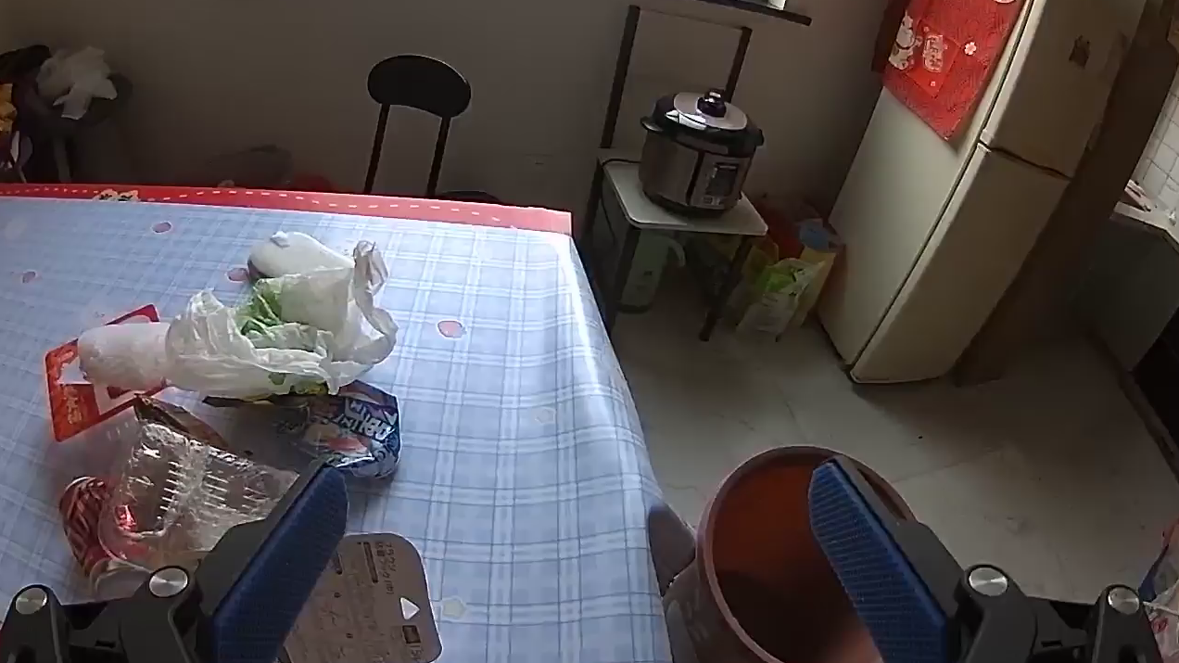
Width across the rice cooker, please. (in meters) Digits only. 0.26
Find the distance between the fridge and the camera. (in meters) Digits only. 1.28
